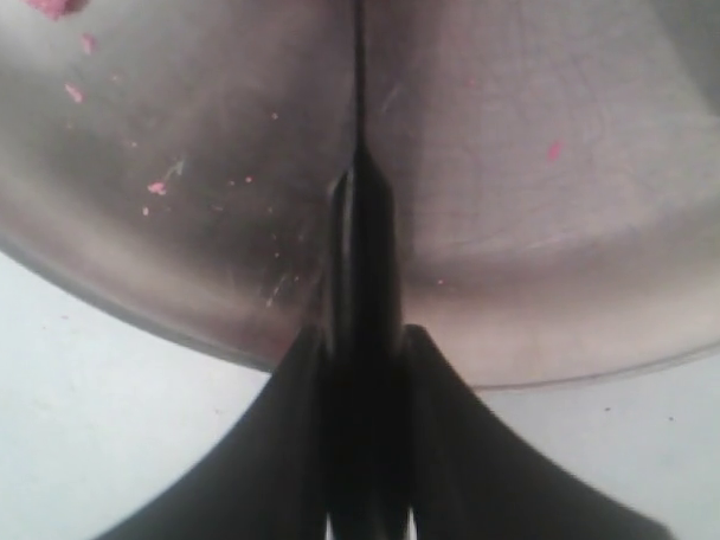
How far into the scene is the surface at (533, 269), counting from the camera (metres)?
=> 0.13 m
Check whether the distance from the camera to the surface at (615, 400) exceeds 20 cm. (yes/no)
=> no
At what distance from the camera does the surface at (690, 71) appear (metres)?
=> 0.11 m
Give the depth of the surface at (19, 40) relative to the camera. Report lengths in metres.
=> 0.11 m
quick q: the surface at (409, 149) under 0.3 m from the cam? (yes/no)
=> yes
